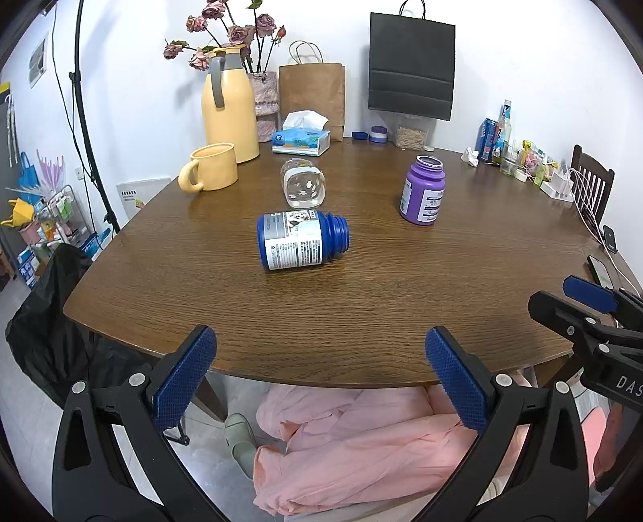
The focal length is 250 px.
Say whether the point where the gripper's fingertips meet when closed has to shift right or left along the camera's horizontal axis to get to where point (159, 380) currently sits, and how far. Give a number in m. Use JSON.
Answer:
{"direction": "left", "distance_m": 0.052}

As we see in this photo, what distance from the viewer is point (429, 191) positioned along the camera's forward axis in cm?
32.3

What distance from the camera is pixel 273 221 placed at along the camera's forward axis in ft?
0.83

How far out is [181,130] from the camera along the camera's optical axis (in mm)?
787

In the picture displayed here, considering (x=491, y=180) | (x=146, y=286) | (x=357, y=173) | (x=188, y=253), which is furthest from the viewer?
(x=491, y=180)

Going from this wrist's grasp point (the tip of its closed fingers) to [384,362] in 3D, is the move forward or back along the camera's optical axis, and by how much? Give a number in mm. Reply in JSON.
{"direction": "forward", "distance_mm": 70}

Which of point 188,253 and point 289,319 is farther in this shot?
point 188,253

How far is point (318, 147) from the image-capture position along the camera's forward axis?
577 millimetres

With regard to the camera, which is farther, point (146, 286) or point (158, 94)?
point (158, 94)

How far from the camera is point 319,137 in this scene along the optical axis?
0.57m

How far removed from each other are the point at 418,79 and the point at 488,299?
61.7 cm

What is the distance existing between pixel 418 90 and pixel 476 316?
2.062 feet

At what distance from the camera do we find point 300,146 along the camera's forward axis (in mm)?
583

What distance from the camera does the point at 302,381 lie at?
189 millimetres

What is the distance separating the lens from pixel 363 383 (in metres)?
0.19

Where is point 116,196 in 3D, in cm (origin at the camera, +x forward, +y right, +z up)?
(98.2, -110.3, 32.8)

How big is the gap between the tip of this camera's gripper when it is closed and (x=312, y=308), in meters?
0.12

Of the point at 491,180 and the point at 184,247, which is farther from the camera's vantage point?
the point at 491,180

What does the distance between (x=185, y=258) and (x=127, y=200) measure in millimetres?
1122

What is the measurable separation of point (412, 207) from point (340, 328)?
222mm

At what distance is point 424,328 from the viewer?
0.741 ft

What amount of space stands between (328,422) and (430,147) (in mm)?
829

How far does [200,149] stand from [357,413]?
21.56 inches

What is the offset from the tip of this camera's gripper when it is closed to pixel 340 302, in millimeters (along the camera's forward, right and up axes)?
(123, 23, -13)

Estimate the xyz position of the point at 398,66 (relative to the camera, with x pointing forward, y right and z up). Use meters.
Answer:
(0.511, 0.218, 0.526)

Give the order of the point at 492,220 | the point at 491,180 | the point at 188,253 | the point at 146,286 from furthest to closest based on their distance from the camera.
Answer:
the point at 491,180
the point at 492,220
the point at 188,253
the point at 146,286

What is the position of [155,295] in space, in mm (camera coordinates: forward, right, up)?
(252, -200, -48)
